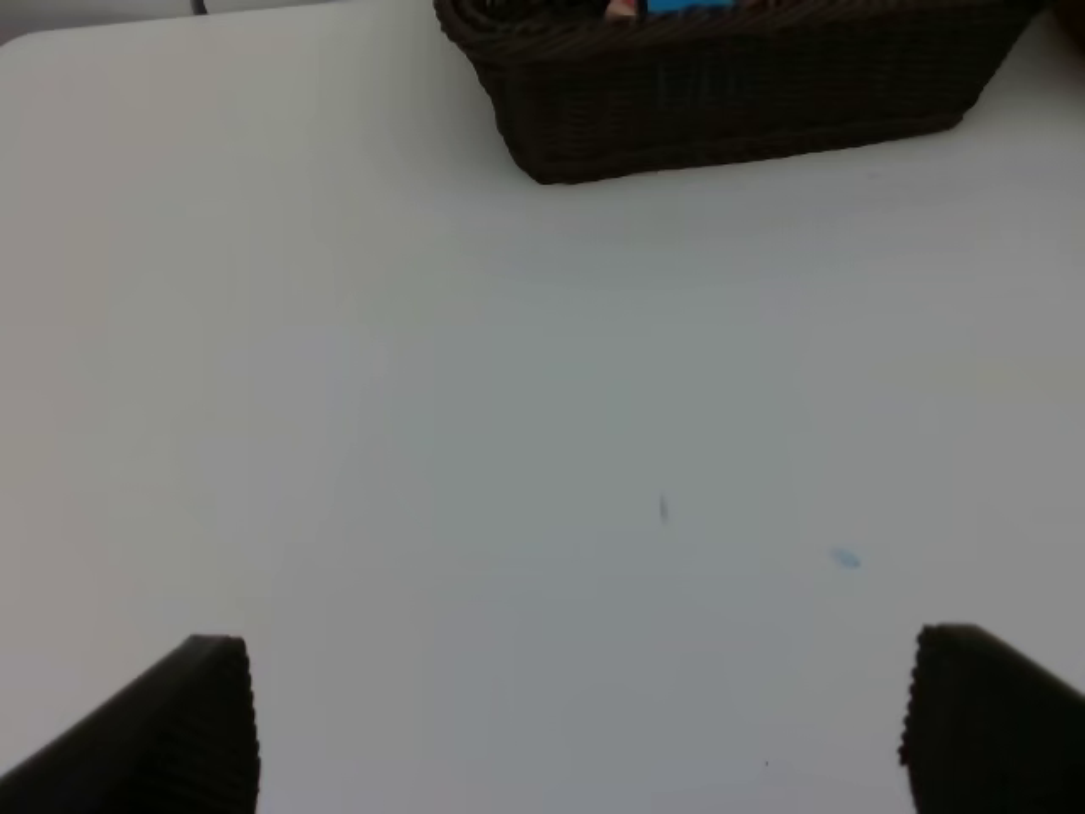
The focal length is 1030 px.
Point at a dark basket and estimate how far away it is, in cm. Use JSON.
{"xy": [597, 97], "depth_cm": 44.8}
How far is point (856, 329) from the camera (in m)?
0.432
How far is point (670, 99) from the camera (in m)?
0.455
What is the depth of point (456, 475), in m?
0.399
